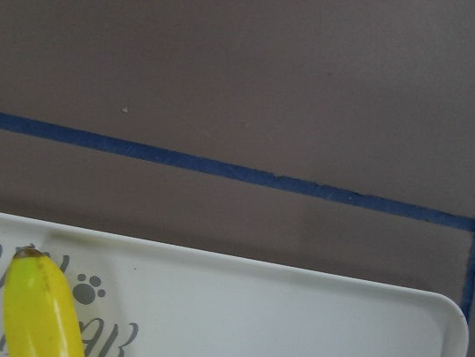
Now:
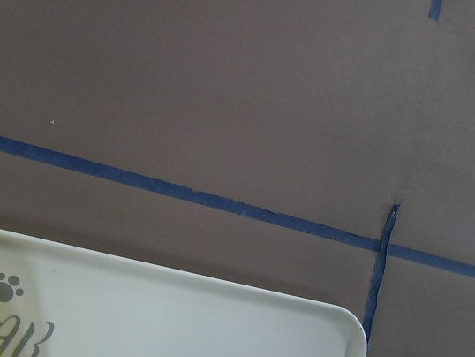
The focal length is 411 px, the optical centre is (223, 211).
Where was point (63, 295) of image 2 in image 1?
[146, 294]
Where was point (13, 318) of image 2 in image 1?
[96, 321]
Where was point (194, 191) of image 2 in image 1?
[275, 176]
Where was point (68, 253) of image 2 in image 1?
[149, 249]
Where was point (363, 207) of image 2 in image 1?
[456, 183]
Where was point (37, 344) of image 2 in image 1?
[122, 346]
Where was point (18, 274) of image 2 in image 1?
[99, 274]
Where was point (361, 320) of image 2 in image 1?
[460, 306]
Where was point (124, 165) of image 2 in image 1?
[200, 152]
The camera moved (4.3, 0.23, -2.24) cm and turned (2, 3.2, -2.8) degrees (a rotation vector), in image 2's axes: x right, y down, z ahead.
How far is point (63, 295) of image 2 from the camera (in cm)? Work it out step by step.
Match in image 1: (146, 294)
Lens distortion: small
Without the rotation = (146, 294) rotated by (-2, -3.2, 2.8) degrees = (117, 306)
Shift in x = 117 − 63 = 54 px
Pixels from centre = 117 − 223 = -106 px
Depth = (focal length × move right − pixels from centre × move ahead) / shift = (411 × 4.3 − (-106) × (-2.24)) / 54 = (1767.3 − 237.44) / 54 = 1529.86 / 54 = 28.3 cm
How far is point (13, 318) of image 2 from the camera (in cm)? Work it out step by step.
Match in image 1: (96, 321)
Lens distortion: small
Without the rotation = (96, 321) rotated by (-2, -3.2, 2.8) degrees = (63, 332)
Shift in x = 63 − 13 = 50 px
Pixels from centre = 63 − 223 = -160 px
Depth = (focal length × move right − pixels from centre × move ahead) / shift = (411 × 4.3 − (-160) × (-2.24)) / 50 = (1767.3 − 358.4) / 50 = 1408.9 / 50 = 28.2 cm
